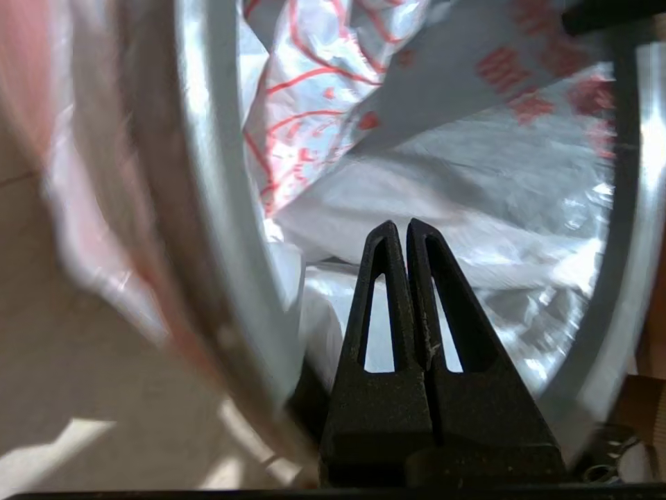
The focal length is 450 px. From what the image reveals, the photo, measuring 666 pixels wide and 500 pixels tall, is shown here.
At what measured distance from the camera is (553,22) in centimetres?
22.6

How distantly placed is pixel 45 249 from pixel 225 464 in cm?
21.8

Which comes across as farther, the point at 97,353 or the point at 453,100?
the point at 97,353

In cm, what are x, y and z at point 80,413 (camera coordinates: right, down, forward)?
(-16.5, 10.7, 30.3)

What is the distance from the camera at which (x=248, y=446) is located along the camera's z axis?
1.275ft

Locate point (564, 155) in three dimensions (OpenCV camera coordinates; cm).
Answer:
(13.0, -5.3, 24.6)

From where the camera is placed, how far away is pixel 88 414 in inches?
12.07

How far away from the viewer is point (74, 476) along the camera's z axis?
30.4 cm

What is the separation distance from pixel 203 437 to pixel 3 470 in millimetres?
126

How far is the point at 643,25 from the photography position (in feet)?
0.722

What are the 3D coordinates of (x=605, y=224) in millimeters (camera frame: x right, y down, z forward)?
(153, -14, 243)

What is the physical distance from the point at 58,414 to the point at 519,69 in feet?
1.137

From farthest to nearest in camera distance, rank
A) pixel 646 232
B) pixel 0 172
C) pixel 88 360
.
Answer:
pixel 88 360 → pixel 0 172 → pixel 646 232

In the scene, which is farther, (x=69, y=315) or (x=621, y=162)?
(x=69, y=315)

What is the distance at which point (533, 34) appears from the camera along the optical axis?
226mm

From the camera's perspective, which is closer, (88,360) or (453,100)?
(453,100)

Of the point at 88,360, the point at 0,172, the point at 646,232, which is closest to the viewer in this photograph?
the point at 646,232

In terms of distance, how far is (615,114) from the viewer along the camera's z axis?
0.236 metres

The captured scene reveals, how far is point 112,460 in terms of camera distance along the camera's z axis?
1.043 ft

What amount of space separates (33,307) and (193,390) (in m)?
0.125

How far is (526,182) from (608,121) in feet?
0.174

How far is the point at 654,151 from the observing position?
0.753 feet

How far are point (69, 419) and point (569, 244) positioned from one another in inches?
12.91
